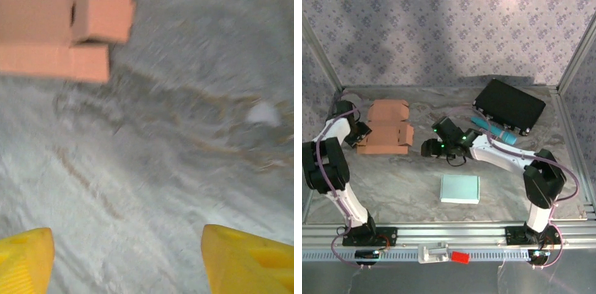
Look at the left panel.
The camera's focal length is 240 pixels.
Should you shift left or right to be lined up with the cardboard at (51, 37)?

I'd say left.

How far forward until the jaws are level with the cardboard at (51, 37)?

Around 22.0 cm forward.

